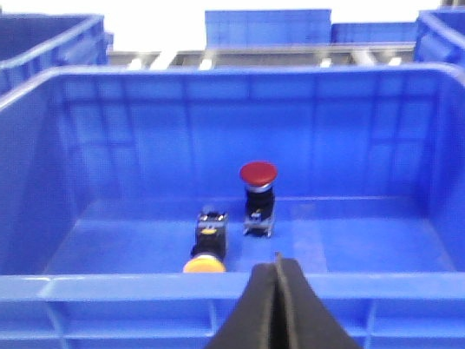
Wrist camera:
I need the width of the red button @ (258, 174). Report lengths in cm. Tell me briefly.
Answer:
Somewhere near 3.8 centimeters.
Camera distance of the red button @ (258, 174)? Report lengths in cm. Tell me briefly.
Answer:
It's roughly 42.8 centimeters from the lens.
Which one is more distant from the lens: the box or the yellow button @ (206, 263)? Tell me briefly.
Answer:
The yellow button, I'd say.
